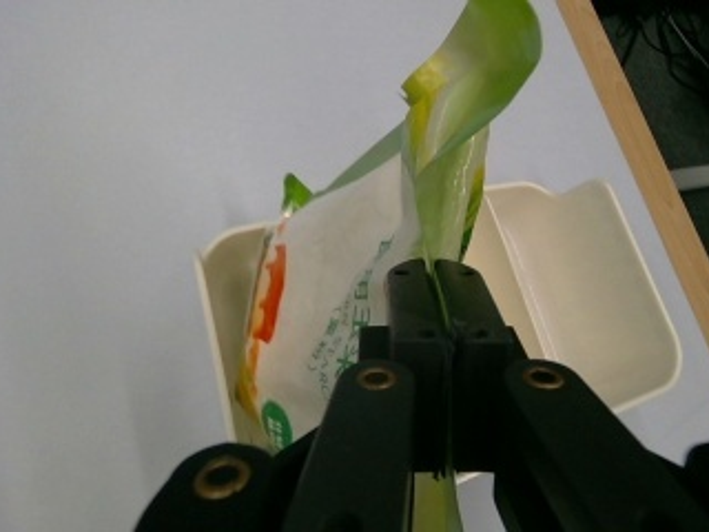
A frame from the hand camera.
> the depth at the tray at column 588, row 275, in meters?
0.294 m.
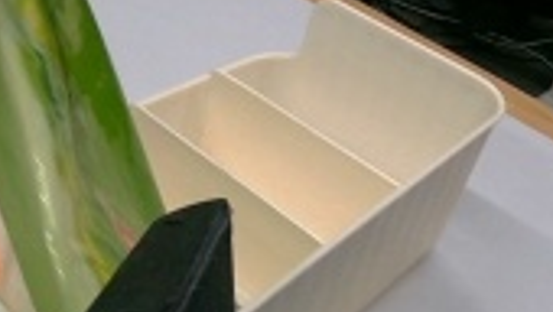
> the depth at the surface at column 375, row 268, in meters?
0.300 m.
